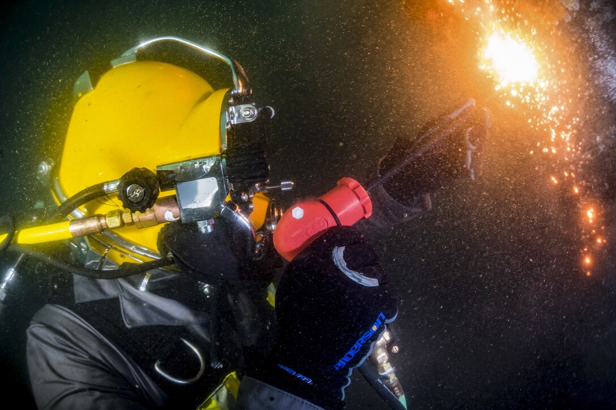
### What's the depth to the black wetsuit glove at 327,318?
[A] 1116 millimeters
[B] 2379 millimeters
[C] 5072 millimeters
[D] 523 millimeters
D

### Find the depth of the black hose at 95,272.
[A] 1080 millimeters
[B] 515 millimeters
B

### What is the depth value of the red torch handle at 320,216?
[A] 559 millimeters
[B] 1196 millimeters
A

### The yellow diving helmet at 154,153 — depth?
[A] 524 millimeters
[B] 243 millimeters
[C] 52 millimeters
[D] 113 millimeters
A

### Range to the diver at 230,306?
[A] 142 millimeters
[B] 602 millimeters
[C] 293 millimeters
B

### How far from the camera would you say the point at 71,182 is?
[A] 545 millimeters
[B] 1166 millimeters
A

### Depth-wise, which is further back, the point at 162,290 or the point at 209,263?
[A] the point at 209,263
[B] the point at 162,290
B

